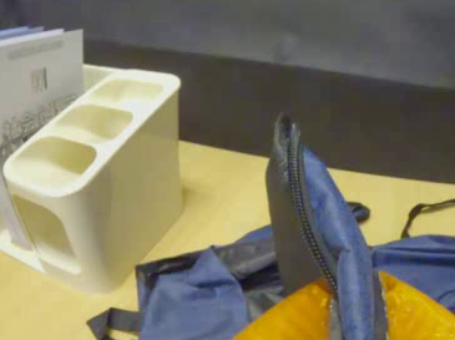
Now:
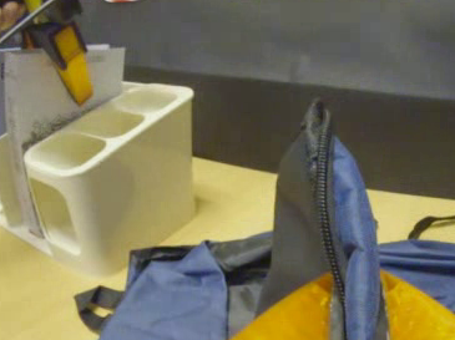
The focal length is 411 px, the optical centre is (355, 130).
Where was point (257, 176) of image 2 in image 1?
[241, 159]
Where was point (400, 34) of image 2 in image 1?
[393, 18]
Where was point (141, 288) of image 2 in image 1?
[158, 307]
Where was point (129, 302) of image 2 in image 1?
[150, 324]
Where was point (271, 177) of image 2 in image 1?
[256, 163]
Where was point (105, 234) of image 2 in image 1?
[102, 246]
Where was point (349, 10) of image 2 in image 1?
out of view
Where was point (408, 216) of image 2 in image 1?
[396, 203]
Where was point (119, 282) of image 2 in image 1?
[129, 298]
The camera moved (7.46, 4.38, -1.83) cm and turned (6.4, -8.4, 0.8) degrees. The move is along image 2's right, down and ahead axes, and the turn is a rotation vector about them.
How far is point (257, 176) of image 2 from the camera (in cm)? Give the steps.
In image 1: (241, 159)
Lens distortion: too large to triangulate
Estimated depth ≈ 71.5 cm
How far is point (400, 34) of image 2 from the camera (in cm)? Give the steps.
In image 1: (393, 18)
Lens distortion: too large to triangulate
Estimated depth ≈ 62.8 cm
